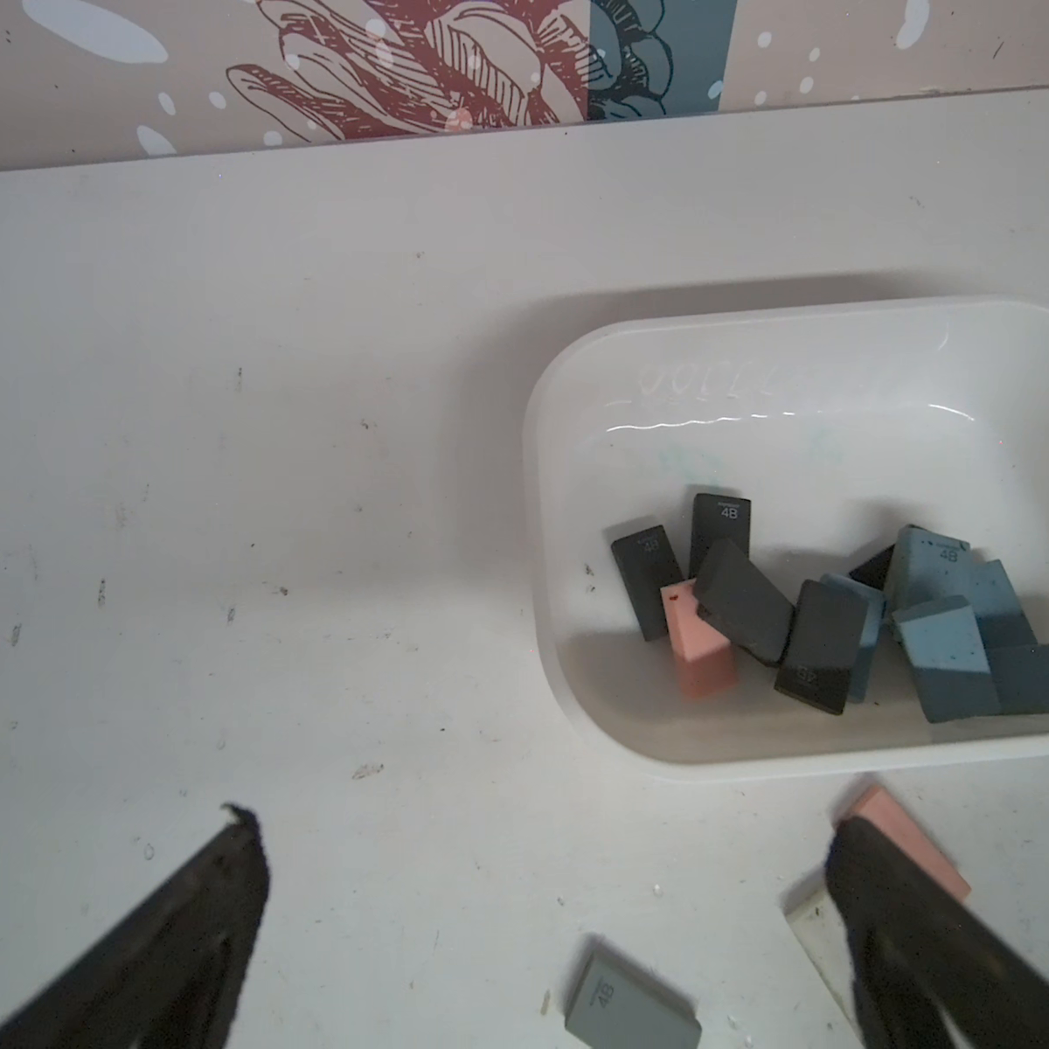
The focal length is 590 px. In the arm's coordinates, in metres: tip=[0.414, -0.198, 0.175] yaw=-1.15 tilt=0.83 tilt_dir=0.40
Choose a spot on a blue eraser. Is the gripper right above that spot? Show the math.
Blue eraser: at (940, 639)
Where the gripper would land: (532, 785)
Error right in the picture ≈ 0.153 m
Error up in the picture ≈ 0.048 m
Picture right, in the arm's axes = (cos(yaw), sin(yaw)) = (cos(-1.15), sin(-1.15)) = (0.408, -0.913)
Picture up, in the arm's axes = (-sin(yaw), cos(yaw)) = (0.913, 0.408)
Move = error right * picture right + error up * picture up = 0.153 * (0.408, -0.913) + 0.048 * (0.913, 0.408) = (0.106, -0.120) m
Goal = tip + move = (0.414, -0.198) + (0.106, -0.120) = (0.520, -0.318) m
Distance to move = sqrt(0.106^2 + (-0.120)^2) = 0.160 m
Lined up (within 0.02 m)? 0.160 >= 0.02, so no
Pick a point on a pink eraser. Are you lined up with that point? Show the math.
Pink eraser: at (701, 646)
Where the gripper would land: (532, 785)
Error right in the picture ≈ 0.070 m
Error up in the picture ≈ 0.050 m
Picture right, in the arm's axes = (cos(yaw), sin(yaw)) = (cos(-1.15), sin(-1.15)) = (0.408, -0.913)
Picture up, in the arm's axes = (-sin(yaw), cos(yaw)) = (0.913, 0.408)
Move = error right * picture right + error up * picture up = 0.070 * (0.408, -0.913) + 0.050 * (0.913, 0.408) = (0.074, -0.044) m
Goal = tip + move = (0.414, -0.198) + (0.074, -0.044) = (0.488, -0.242) m
Distance to move = sqrt(0.074^2 + (-0.044)^2) = 0.086 m
Lined up (within 0.02 m)? 0.086 >= 0.02, so no
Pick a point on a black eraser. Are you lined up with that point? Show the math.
Black eraser: at (642, 552)
Where the gripper would land: (532, 785)
Error right in the picture ≈ 0.050 m
Error up in the picture ≈ 0.090 m
Picture right, in the arm's axes = (cos(yaw), sin(yaw)) = (cos(-1.15), sin(-1.15)) = (0.408, -0.913)
Picture up, in the arm's axes = (-sin(yaw), cos(yaw)) = (0.913, 0.408)
Move = error right * picture right + error up * picture up = 0.050 * (0.408, -0.913) + 0.090 * (0.913, 0.408) = (0.103, -0.009) m
Goal = tip + move = (0.414, -0.198) + (0.103, -0.009) = (0.517, -0.207) m
Distance to move = sqrt(0.103^2 + (-0.009)^2) = 0.103 m
Lined up (within 0.02 m)? 0.103 >= 0.02, so no
